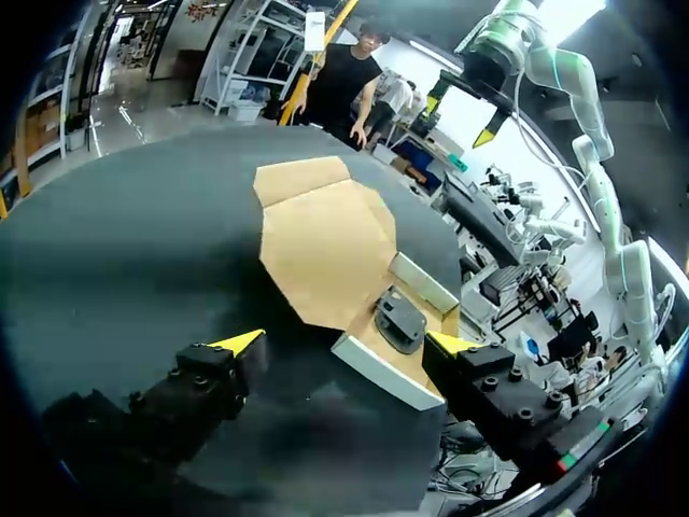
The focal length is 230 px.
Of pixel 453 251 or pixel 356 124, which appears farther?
pixel 356 124

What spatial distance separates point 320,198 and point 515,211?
4538 millimetres

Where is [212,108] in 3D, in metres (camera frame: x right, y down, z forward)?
(-1.785, -1.934, 2.193)

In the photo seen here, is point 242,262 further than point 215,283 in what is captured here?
Yes

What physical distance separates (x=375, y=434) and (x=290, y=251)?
204 mm

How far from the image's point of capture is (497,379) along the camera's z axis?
5.6 centimetres

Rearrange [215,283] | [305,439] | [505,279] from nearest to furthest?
[305,439], [215,283], [505,279]

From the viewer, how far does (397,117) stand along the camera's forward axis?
385.6 centimetres

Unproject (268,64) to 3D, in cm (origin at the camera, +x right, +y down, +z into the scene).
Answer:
(-107.9, -262.5, 220.7)

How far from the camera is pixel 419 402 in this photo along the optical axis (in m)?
0.208

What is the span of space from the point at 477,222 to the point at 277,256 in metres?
1.353

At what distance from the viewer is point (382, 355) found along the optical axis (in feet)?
0.823

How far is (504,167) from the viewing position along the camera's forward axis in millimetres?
3559

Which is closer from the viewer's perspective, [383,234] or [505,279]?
[383,234]

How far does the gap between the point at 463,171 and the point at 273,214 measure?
4.487 metres

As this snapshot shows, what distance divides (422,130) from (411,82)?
1198 mm

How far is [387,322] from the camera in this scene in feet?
0.947

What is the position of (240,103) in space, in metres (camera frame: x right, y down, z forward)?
(-1.373, -1.938, 2.259)

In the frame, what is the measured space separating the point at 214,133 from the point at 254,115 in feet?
9.017

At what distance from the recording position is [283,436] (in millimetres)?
142

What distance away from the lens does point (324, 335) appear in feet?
0.778

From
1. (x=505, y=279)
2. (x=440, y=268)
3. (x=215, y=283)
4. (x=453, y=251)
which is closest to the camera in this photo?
(x=215, y=283)

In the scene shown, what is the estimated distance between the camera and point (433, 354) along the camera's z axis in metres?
0.090
